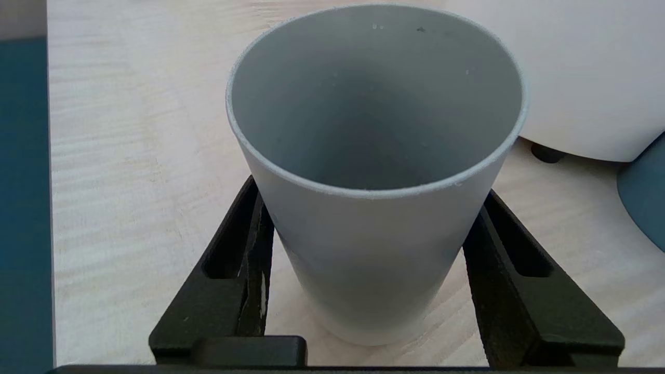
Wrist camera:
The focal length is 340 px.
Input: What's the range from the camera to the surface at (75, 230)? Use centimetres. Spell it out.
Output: Eighteen centimetres
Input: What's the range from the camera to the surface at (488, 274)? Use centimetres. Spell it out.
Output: Nine centimetres
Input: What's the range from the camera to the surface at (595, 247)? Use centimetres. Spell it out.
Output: Twenty-one centimetres
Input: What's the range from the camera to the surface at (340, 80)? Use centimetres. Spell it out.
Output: Twelve centimetres
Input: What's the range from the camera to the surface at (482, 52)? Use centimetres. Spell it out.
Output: Nine centimetres
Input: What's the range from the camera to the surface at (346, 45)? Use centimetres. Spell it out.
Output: Eleven centimetres
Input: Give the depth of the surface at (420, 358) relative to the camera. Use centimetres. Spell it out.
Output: Sixteen centimetres
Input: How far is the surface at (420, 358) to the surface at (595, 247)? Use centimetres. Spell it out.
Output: Fourteen centimetres
